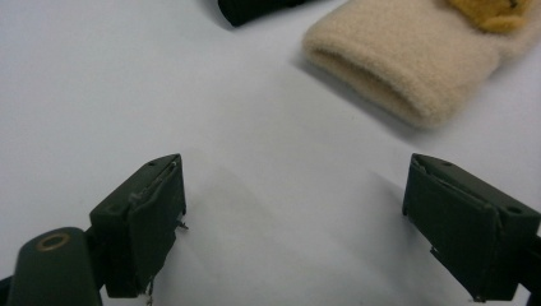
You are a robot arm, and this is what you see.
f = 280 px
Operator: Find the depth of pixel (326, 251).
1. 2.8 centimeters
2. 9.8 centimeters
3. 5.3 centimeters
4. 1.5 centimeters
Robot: 2.
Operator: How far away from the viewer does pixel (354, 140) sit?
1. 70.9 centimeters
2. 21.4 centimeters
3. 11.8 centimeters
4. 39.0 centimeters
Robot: 3.
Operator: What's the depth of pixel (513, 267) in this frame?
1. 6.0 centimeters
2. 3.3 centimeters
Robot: 1.
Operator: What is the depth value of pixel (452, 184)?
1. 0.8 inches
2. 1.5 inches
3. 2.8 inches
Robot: 3.
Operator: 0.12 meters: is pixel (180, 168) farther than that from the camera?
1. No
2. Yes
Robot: 1.
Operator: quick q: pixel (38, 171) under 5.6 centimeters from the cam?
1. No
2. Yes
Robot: 1.
